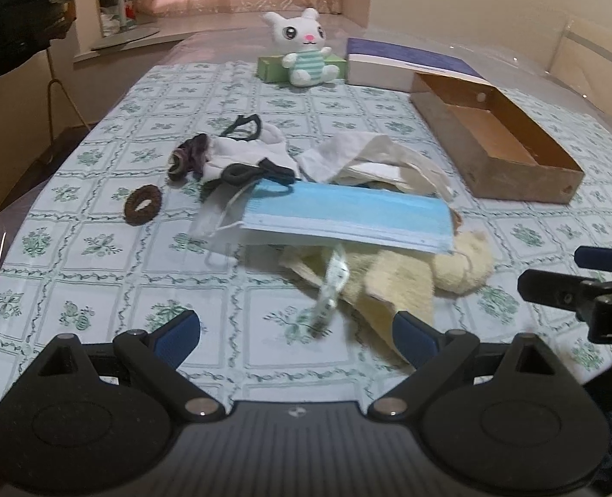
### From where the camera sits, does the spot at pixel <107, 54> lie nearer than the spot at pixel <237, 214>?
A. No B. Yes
A.

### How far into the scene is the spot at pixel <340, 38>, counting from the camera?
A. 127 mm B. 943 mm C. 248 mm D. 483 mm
B.

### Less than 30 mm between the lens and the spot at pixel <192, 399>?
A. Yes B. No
B.

